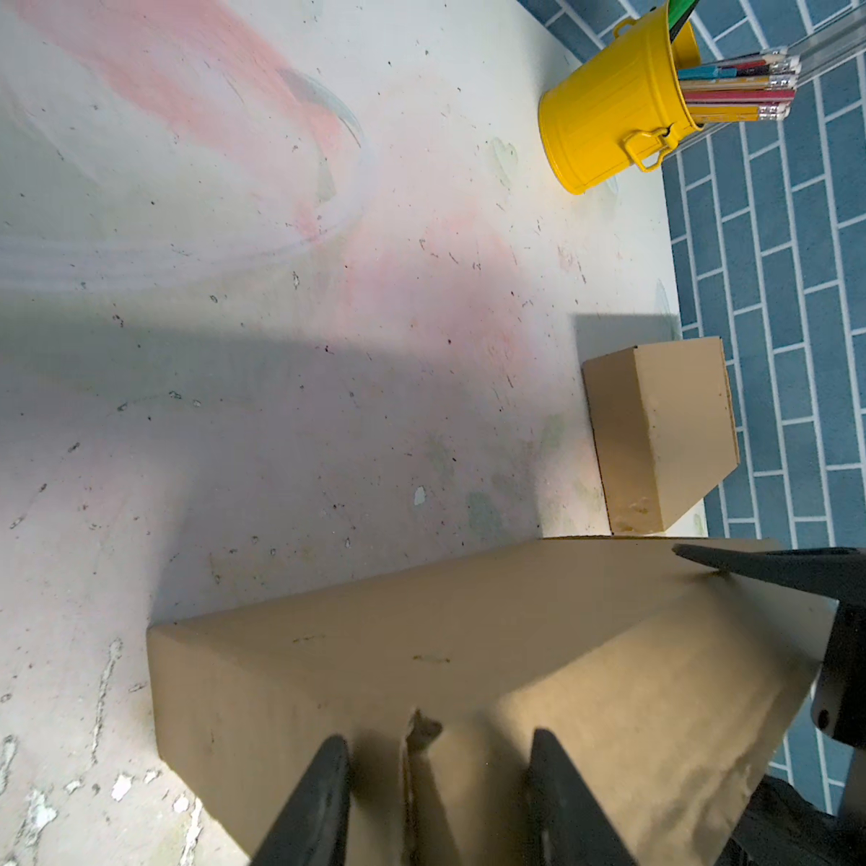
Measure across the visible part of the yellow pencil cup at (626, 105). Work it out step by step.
Physical size ≈ 10.4 cm
Opposite edges: (586, 63), (670, 152)
Size in the image = √((670 - 586)² + (152 - 63)²) = 122 px
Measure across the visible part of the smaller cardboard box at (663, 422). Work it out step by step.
Physical size ≈ 16.0 cm
Opposite edges: (650, 345), (680, 517)
Size in the image = √((680 - 650)² + (517 - 345)²) = 175 px
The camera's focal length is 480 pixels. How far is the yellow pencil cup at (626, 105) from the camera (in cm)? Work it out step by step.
Depth = focal length · physical size / size in the image = 480 · 10.4 / 122 = 40.9 cm
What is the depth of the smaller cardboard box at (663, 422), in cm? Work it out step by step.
Depth = focal length · physical size / size in the image = 480 · 16.0 / 175 = 43.9 cm
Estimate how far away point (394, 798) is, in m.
0.085
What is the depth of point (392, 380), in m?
0.306
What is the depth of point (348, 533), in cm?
27.4
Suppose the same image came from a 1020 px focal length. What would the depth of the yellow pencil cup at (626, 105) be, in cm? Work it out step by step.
Depth = focal length · physical size / size in the image = 1020 · 10.4 / 122 = 87.0 cm
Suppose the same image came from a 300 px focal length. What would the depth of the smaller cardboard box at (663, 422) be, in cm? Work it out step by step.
Depth = focal length · physical size / size in the image = 300 · 16.0 / 175 = 27.4 cm
